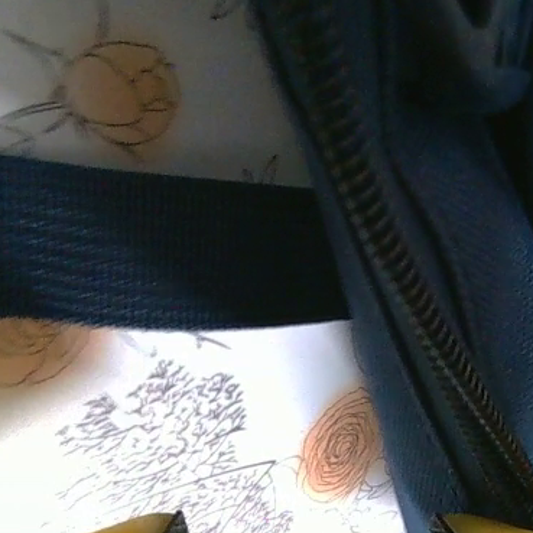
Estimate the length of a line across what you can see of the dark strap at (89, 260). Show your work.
Physical span ~ 2.6 cm
Edge pixels: (88, 320), (92, 169)
Apparent span = sqrt((92 - 88)**2 + (320 - 169)**2) = 151 px
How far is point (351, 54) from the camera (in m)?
0.081
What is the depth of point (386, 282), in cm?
8.9
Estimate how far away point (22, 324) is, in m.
0.093
